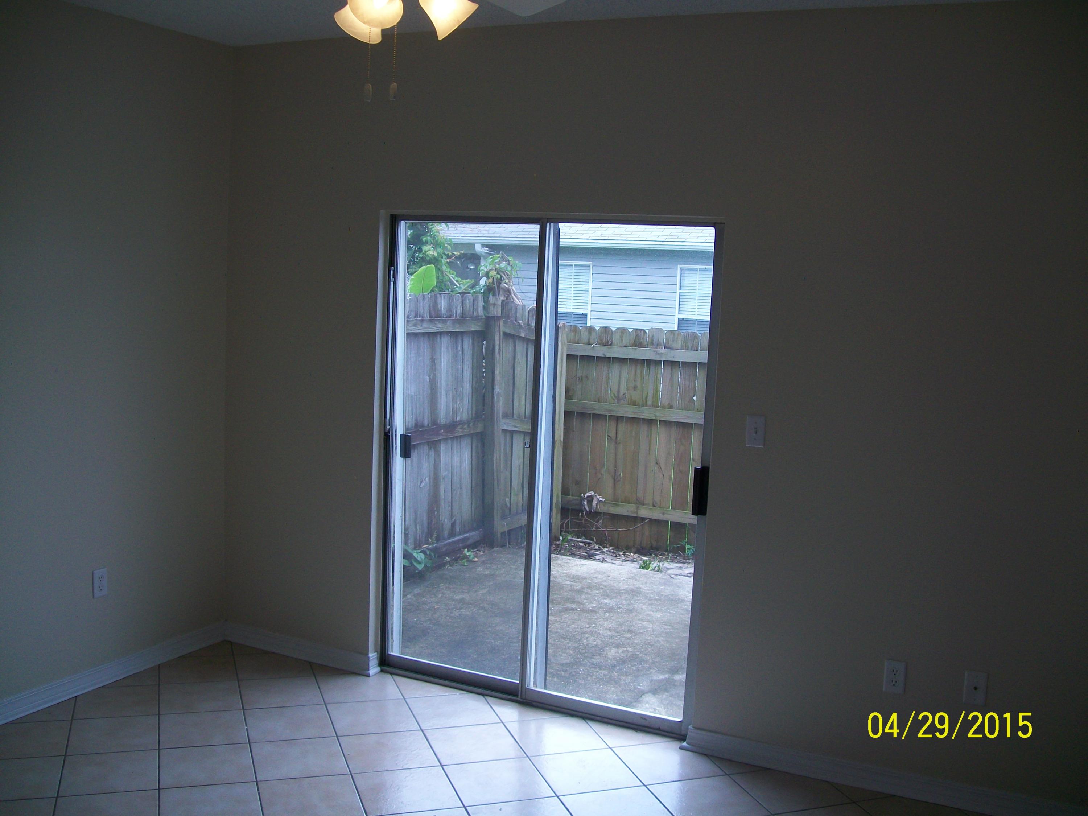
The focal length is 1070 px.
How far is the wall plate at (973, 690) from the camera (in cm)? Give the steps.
Edges: (975, 671), (975, 705)
Actual size ≈ 11.4 cm
Apparent size = 705 - 671 = 34 px
Depth = focal length * actual size / apparent size = 1070 * 11.4 / 34 = 358.8 cm
